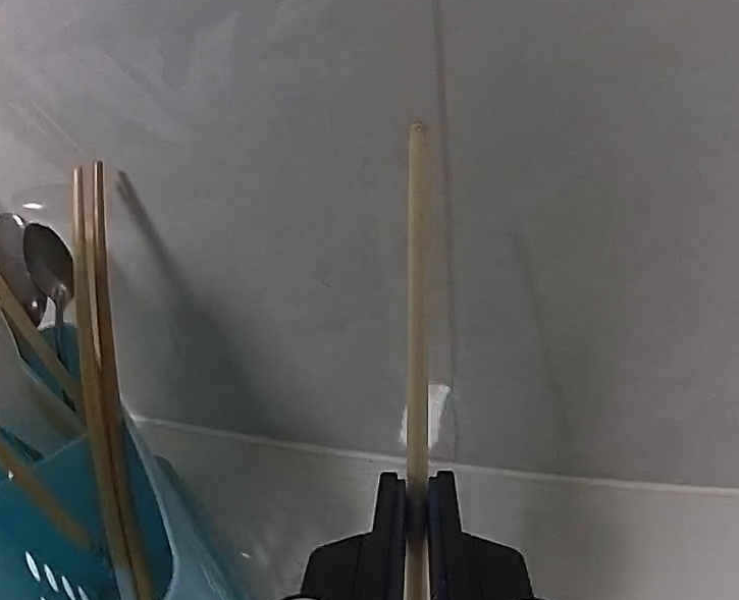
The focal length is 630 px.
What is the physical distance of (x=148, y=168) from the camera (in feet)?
0.774

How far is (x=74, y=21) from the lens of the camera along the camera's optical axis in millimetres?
193

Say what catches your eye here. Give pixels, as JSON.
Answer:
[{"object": "pale chopstick", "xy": [414, 309]}]

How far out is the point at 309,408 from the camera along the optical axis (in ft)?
1.094

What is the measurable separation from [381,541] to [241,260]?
7.17 inches

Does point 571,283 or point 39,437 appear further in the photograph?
point 39,437

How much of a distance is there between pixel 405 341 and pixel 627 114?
5.51 inches

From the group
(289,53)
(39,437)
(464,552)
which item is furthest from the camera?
(39,437)

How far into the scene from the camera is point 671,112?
16.8cm

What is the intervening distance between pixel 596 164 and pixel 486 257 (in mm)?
57

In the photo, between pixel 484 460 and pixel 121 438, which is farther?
pixel 484 460

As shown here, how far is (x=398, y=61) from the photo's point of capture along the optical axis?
18.2 centimetres

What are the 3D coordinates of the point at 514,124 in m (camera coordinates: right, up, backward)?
(0.044, 0.055, -0.187)

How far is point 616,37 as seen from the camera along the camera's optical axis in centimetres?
15.7

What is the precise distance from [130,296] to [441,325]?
155 millimetres

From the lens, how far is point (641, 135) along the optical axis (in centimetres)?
17.7

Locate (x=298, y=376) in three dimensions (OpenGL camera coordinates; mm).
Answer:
(-36, -38, -312)

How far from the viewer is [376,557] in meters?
0.094
